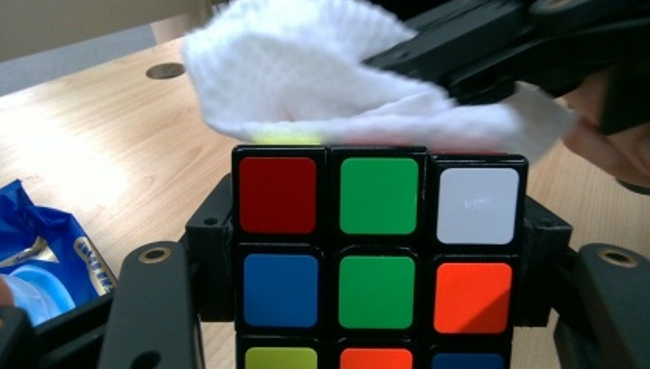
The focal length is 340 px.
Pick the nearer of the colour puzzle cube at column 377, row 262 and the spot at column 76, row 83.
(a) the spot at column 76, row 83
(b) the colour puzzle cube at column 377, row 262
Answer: (b)
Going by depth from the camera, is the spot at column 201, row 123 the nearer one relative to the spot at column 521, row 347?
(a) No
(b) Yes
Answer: (a)
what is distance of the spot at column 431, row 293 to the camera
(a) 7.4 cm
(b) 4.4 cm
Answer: (a)
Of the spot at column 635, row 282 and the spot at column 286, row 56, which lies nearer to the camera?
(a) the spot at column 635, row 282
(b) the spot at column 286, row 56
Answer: (a)
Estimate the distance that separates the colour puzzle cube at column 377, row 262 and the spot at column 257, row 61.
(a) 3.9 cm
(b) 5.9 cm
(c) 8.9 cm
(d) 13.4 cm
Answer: (b)
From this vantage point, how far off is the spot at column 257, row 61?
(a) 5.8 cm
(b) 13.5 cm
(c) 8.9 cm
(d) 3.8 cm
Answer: (c)
